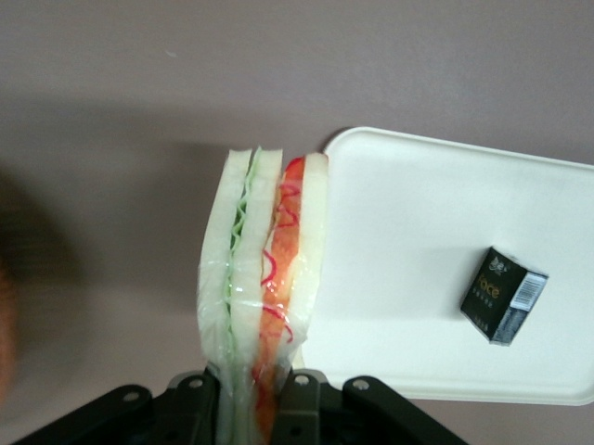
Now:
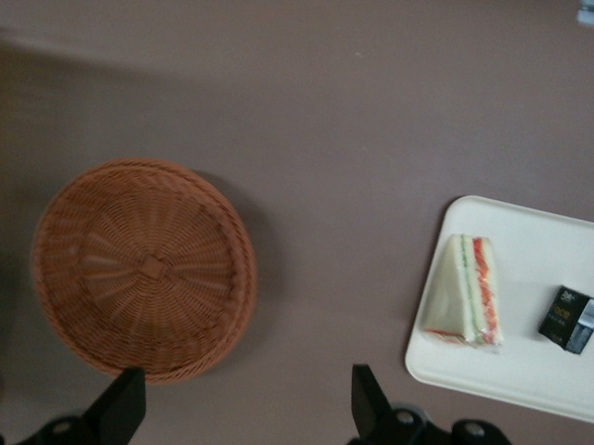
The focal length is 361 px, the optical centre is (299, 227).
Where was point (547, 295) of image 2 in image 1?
[472, 260]
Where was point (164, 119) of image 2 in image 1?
out of view
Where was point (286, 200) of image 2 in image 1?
[53, 158]
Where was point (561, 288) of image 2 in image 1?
[491, 253]
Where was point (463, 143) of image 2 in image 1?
[343, 34]
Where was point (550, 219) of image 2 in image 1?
[479, 154]
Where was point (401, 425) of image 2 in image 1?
on the gripper
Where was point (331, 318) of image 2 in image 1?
[172, 328]
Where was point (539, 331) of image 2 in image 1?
[461, 309]
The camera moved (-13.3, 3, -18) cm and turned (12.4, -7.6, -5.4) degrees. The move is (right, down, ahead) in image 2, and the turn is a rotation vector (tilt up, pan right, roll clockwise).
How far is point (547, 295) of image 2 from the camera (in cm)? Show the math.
Same point in image 1: (472, 260)
Lens distortion: small
Corrected for the turn = (472, 260) rotated by (-12.4, 7.6, 5.4) degrees = (538, 369)
Shift in y = 369 - 295 = 74 px
Pixels from centre = 369 - 227 = 142 px
Depth = (focal length * move down - pixels from centre * move ahead) / shift = (361 * 3 - 142 * (-18)) / 74 = (1083 - (-2556)) / 74 = 3639 / 74 = 49.2 cm
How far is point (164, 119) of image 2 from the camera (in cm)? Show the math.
Same point in image 1: out of view, so can't triangulate
Estimated depth ≈ 48.8 cm
